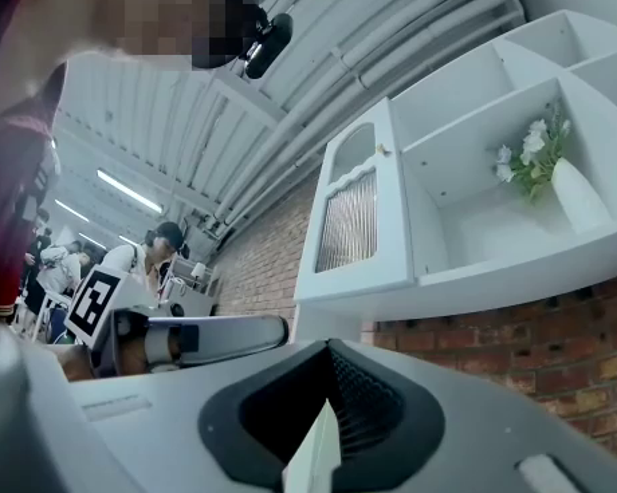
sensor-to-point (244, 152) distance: 210 cm
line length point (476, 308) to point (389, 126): 50 cm
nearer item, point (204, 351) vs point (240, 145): Point (204, 351)
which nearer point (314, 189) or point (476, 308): Point (476, 308)
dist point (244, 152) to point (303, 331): 218 cm
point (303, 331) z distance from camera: 46 cm
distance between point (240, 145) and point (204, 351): 233 cm
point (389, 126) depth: 47 cm
